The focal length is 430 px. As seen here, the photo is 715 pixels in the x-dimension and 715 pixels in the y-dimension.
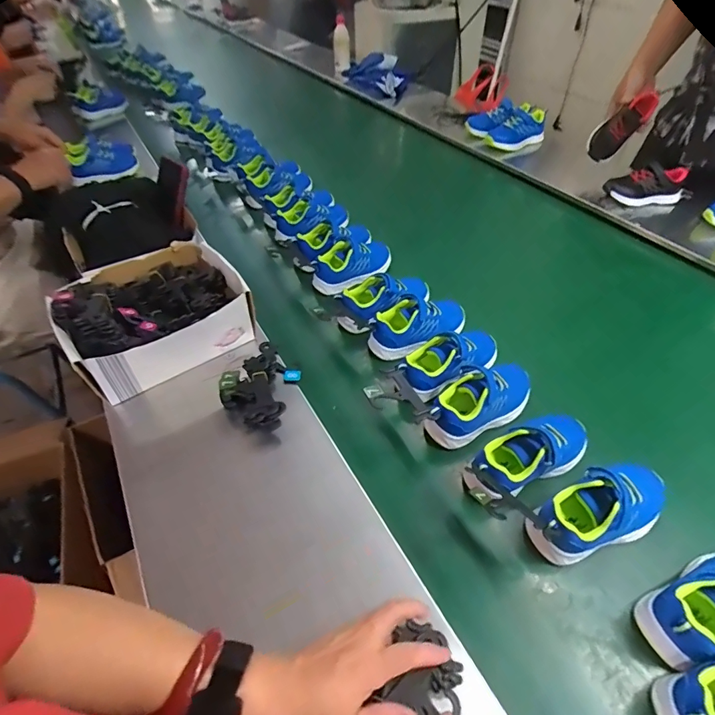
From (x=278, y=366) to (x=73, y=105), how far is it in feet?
4.527

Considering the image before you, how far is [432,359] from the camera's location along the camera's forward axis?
64.8cm

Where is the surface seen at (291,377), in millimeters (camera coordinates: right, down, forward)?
(-96, 29, 622)

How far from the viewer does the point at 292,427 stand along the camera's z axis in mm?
575

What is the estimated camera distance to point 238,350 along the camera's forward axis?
0.669 metres

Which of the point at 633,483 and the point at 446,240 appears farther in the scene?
the point at 446,240

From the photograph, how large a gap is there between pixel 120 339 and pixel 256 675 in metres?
0.412

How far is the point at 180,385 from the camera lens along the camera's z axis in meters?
0.630

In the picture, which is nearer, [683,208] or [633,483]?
[633,483]

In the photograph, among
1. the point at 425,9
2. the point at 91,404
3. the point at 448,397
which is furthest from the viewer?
the point at 425,9

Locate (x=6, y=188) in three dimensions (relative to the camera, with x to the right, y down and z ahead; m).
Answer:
(-0.757, -0.364, 0.933)

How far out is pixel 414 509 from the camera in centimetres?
54.2

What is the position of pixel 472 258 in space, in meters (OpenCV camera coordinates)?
(0.349, -0.302, 1.317)

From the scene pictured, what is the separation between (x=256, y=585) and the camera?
536 mm

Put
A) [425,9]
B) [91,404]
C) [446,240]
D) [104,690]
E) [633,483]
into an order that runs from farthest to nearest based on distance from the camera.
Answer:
[425,9], [91,404], [446,240], [633,483], [104,690]

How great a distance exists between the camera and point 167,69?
1657 mm

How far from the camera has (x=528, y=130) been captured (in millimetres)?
1176

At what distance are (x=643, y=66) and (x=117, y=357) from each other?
4.179ft

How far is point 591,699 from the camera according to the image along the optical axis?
38.4 centimetres

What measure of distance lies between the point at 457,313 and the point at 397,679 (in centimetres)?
50.6

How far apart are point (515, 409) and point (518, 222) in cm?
89.1
